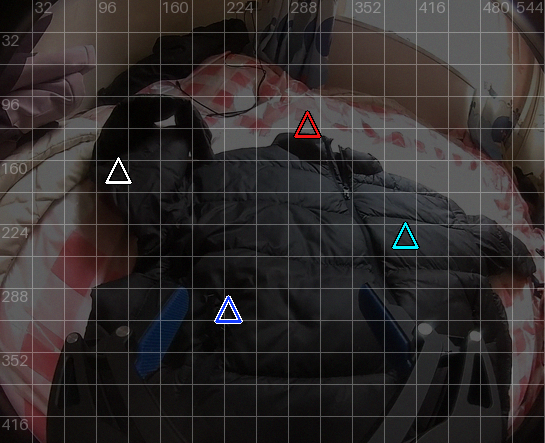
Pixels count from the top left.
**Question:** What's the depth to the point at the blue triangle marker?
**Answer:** Approximately 0.133 m.

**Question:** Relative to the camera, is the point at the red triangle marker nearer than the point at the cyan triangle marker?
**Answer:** No.

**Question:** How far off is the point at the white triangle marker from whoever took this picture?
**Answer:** Approximately 0.173 m.

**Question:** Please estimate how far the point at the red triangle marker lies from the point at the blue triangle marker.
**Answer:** Approximately 0.524 m.

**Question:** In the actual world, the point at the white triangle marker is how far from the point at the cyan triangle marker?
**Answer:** Approximately 0.330 m.

